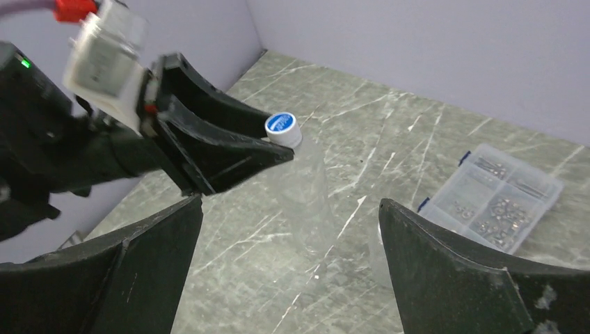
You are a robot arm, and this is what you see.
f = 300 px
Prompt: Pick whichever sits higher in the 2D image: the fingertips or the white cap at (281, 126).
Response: In the 2D image, the white cap at (281, 126) appears higher than the fingertips.

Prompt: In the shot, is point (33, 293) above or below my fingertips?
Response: In the shot, point (33, 293) is below the fingertips.

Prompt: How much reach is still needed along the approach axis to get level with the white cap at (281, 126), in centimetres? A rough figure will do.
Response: About 12 cm along the axis.

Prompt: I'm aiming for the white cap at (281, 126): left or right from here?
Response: Left, I think.

